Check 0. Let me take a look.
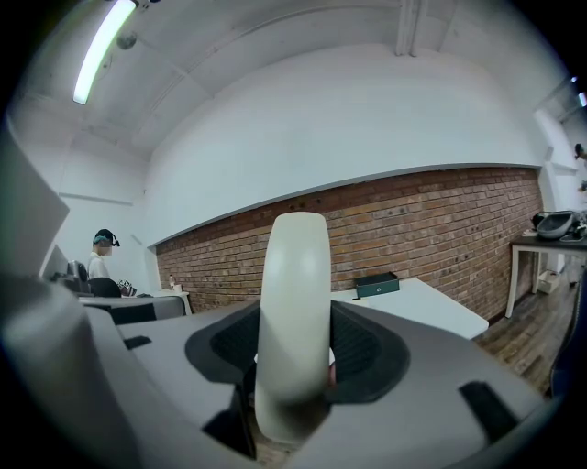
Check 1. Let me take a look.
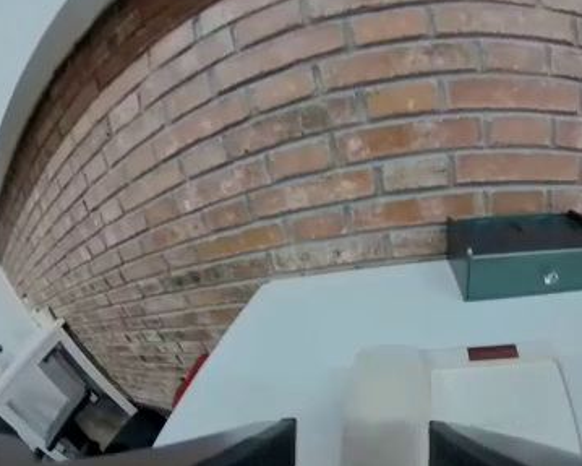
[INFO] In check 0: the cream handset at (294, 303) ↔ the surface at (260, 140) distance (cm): 117
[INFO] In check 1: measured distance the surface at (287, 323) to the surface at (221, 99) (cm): 41
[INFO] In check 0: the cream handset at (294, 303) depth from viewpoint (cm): 8
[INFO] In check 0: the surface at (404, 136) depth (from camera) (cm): 64
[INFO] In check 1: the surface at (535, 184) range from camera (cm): 30
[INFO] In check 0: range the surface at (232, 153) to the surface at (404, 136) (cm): 128
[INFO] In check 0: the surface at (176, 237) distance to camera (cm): 145
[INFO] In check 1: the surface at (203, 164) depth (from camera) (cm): 51
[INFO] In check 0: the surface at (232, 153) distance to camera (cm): 101
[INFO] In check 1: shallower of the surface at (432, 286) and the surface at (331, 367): surface at (331, 367)
